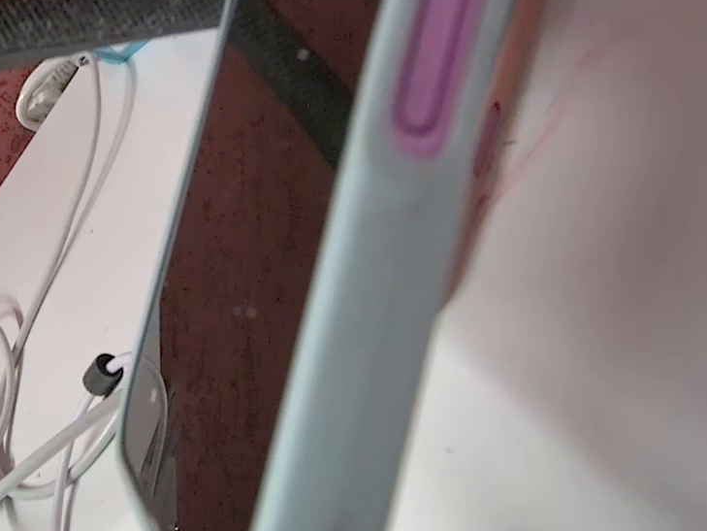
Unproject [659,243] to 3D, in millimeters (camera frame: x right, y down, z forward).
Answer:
(58, -4, 158)

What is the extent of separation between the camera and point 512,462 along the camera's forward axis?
0.154 meters

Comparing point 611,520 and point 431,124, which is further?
point 611,520

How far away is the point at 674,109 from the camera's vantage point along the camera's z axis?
0.559 ft

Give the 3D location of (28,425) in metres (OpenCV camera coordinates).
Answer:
(-0.150, 0.071, 0.278)

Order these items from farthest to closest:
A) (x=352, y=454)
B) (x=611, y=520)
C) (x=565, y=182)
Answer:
(x=565, y=182) → (x=611, y=520) → (x=352, y=454)

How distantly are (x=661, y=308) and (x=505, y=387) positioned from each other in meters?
0.032

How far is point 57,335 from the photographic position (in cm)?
29.8

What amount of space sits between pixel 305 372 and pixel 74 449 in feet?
0.755

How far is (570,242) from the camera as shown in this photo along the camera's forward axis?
0.557 ft

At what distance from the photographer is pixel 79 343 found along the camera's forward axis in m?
0.282

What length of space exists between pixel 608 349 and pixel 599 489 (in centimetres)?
2.6

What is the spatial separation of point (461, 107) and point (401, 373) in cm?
2.0

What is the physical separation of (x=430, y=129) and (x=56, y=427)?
0.258 metres

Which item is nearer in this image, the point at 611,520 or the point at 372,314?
the point at 372,314

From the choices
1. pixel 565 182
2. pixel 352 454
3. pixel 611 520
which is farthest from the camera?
pixel 565 182

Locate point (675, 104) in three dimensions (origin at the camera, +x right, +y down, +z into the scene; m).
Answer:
(0.065, -0.032, 0.171)

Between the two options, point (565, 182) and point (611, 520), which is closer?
point (611, 520)

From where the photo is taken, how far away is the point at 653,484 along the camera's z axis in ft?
0.458

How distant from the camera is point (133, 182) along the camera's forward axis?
318mm

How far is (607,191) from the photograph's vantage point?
6.69 inches

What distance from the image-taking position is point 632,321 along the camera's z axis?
6.07 inches

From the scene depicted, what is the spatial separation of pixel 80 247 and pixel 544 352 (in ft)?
0.810
